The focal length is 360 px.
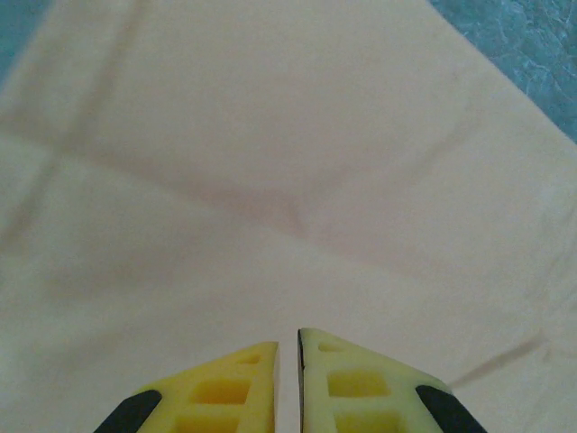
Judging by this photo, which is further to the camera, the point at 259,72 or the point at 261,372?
the point at 259,72

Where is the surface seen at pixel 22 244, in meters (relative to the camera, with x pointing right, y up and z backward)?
(-0.086, -0.009, -0.115)

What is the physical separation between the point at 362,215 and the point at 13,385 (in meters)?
0.144

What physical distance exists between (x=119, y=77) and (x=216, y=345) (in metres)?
0.105

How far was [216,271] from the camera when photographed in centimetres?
13.8

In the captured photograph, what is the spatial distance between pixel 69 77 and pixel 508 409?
0.274 m

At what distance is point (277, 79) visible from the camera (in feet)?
0.454

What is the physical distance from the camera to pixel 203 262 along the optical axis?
0.447 feet

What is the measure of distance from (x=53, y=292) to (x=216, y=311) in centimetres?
5.7

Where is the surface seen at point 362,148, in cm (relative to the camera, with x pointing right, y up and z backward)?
(3.4, 3.0, -15.5)

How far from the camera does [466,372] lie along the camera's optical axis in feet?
0.631

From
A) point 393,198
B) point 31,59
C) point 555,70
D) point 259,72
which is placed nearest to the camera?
point 31,59

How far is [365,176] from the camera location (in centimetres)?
15.7

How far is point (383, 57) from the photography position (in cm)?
15.3

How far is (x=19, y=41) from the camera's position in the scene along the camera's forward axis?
4.29 inches

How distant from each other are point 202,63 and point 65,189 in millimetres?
65

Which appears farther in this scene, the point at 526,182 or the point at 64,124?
the point at 526,182

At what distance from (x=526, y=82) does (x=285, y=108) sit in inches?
5.37

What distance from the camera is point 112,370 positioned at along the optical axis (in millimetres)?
129

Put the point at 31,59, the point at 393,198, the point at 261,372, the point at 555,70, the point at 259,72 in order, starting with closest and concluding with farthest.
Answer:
the point at 261,372 < the point at 31,59 < the point at 259,72 < the point at 393,198 < the point at 555,70

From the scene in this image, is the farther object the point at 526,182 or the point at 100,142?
the point at 526,182

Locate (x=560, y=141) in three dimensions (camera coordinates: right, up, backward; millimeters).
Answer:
(156, 43, -198)

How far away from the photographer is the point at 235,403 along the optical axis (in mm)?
66
